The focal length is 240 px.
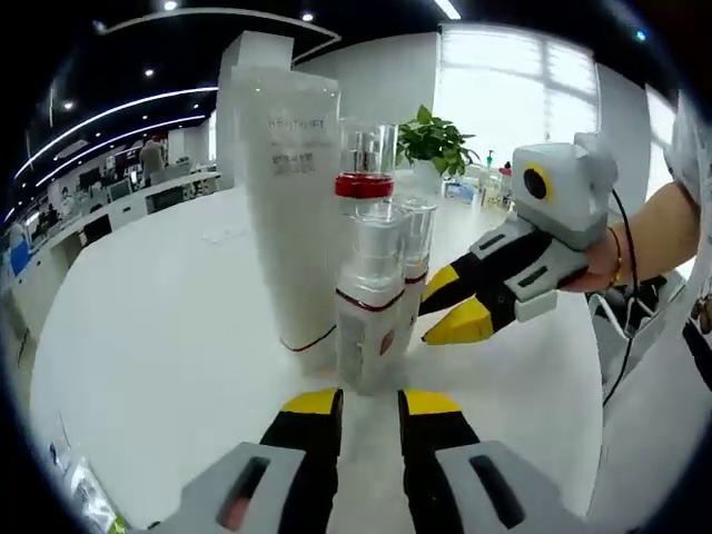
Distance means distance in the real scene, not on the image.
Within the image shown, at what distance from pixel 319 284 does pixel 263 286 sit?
15.3 cm

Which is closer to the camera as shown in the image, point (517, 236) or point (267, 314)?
point (517, 236)

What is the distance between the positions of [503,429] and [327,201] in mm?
191

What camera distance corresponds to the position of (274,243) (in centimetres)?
10.1

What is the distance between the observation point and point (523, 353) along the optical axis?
18.8 cm

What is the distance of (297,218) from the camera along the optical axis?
0.337ft

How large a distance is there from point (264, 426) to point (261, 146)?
0.514 feet

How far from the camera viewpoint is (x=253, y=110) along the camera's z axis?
0.066 metres

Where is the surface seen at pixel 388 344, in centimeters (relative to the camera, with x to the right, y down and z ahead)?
(1.3, 3.6, 13.0)

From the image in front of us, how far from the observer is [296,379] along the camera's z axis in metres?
0.157

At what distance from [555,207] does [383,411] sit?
18.2 cm

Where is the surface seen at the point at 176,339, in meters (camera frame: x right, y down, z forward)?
(-0.182, 0.056, 0.165)

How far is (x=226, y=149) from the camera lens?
1.909 meters

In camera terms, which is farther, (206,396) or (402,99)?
(402,99)

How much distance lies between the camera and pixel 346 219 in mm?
96

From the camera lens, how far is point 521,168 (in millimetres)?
129

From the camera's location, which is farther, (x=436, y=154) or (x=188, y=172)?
(x=188, y=172)

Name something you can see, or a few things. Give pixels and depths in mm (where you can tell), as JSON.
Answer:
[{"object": "pale white box", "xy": [258, 56]}, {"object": "round white bench", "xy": [167, 334], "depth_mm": 168}, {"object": "green potted plant", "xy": [434, 139], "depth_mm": 807}, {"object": "clear cap", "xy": [365, 167]}]
